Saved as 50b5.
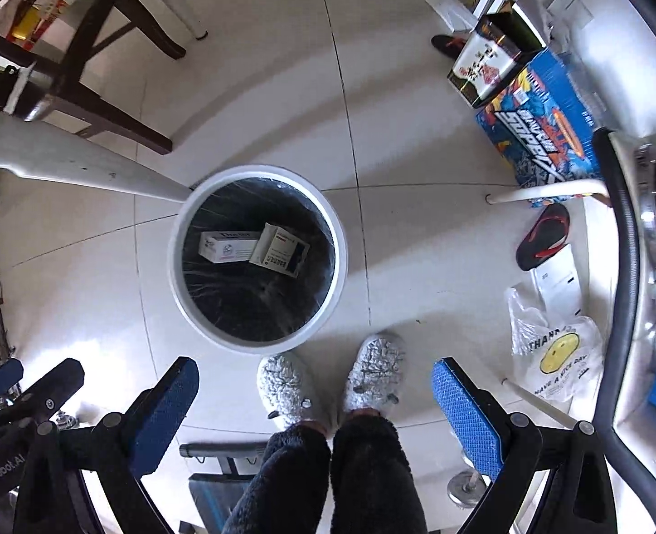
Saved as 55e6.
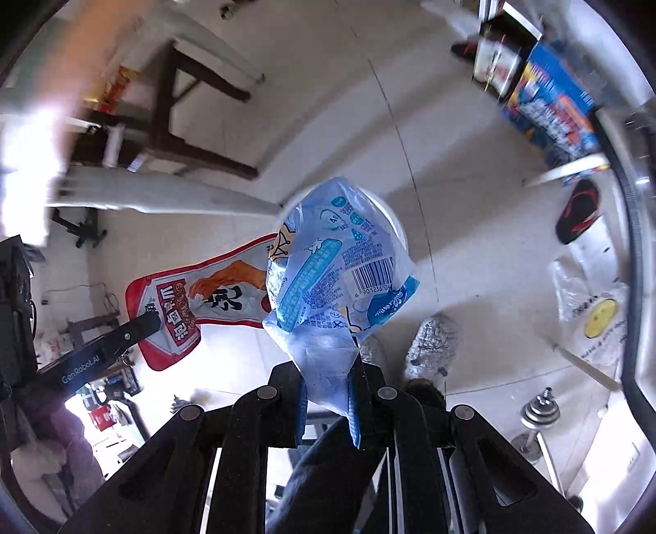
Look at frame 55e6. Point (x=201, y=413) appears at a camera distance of 68 millimetres.
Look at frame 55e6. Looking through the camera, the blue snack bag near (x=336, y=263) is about 100 millimetres away.
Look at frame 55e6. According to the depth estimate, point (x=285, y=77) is 707 millimetres from the camera.
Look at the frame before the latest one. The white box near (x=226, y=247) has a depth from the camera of 402 millimetres.
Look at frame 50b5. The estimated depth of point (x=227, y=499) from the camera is 556 millimetres.
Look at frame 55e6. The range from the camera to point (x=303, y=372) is 97 millimetres.
